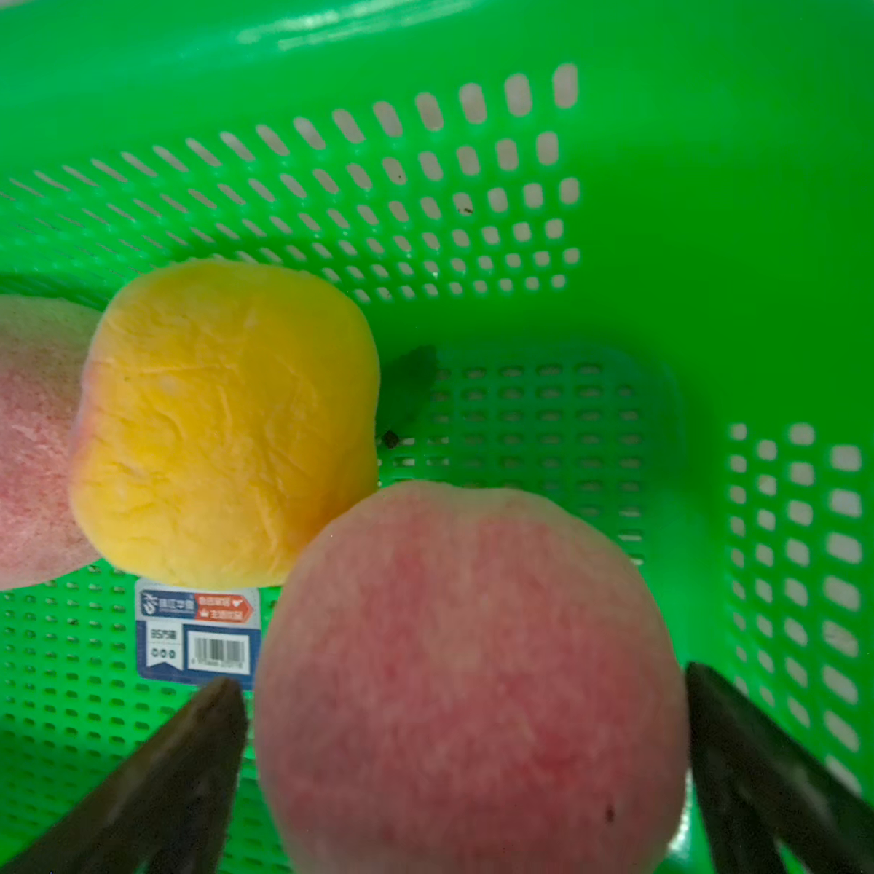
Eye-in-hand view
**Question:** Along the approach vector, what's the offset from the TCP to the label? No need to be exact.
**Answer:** Approximately 64 millimetres

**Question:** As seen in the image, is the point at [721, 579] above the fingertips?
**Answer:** Yes

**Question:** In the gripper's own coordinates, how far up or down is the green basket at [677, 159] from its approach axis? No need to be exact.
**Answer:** Up: 88 millimetres

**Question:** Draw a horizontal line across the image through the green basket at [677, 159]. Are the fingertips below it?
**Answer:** Yes

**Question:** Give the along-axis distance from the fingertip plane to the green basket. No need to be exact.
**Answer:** Approximately 26 millimetres

